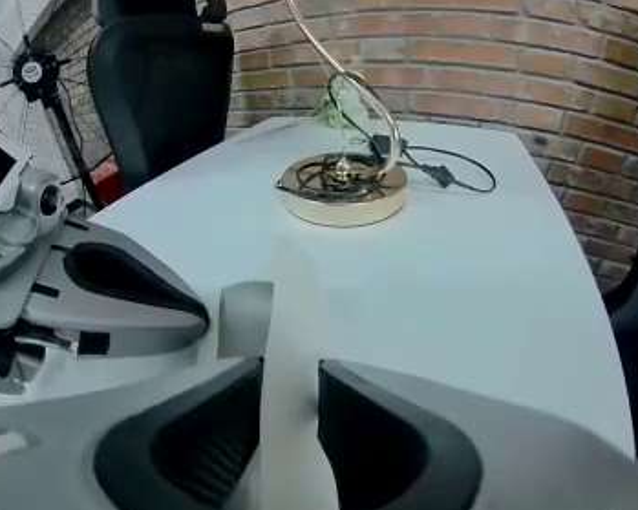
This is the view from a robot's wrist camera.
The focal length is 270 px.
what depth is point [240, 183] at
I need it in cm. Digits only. 37.9
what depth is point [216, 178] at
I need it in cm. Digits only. 40.1
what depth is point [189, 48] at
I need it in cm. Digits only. 39.4
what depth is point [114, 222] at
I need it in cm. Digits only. 32.3
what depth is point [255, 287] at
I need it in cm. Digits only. 21.9
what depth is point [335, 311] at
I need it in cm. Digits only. 20.3
